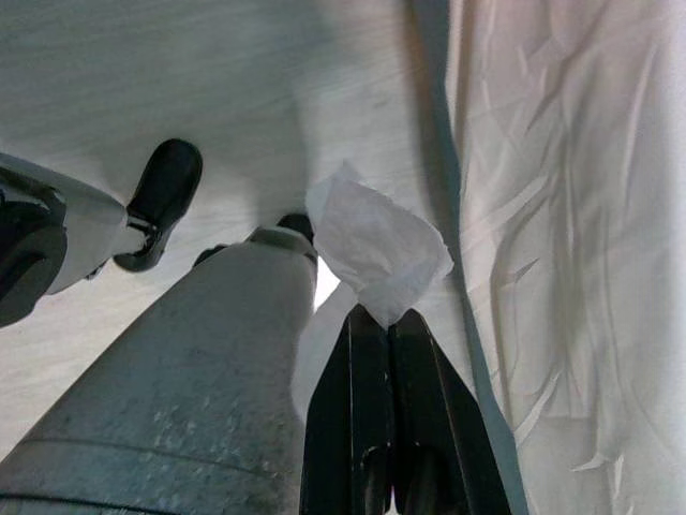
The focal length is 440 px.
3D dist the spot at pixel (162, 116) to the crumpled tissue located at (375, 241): 21.5 inches.
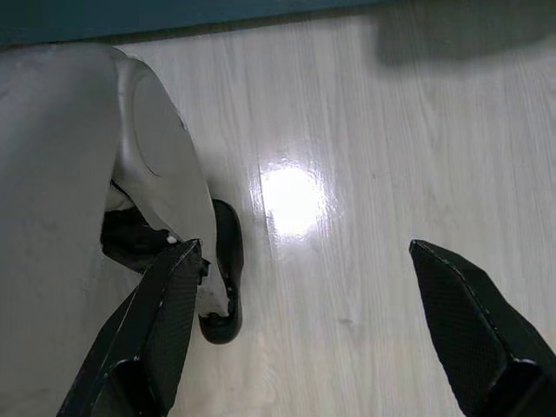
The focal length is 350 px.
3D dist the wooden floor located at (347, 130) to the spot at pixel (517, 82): 10.8 inches.
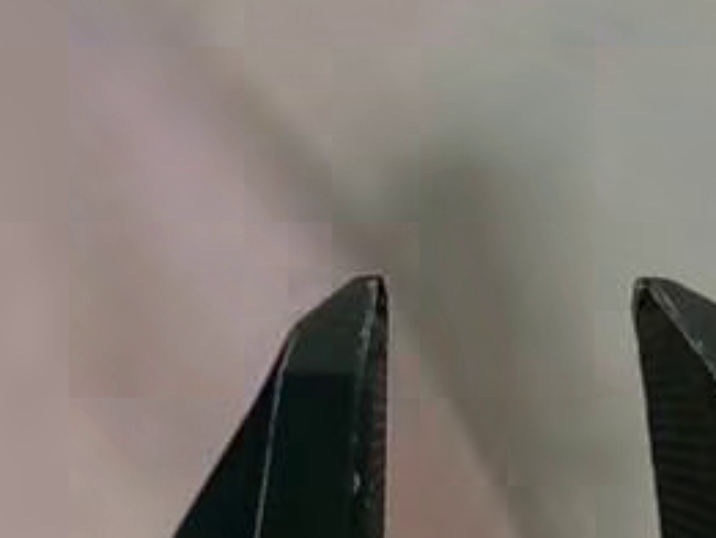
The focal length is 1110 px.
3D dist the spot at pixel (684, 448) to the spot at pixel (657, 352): 0.5 inches.
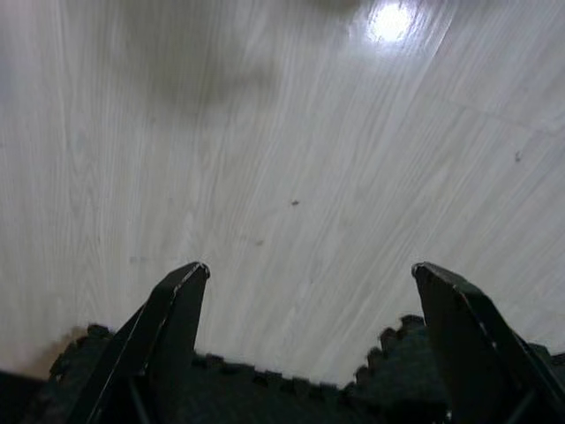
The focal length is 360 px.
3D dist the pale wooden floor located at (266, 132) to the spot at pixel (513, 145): 10.1 inches.
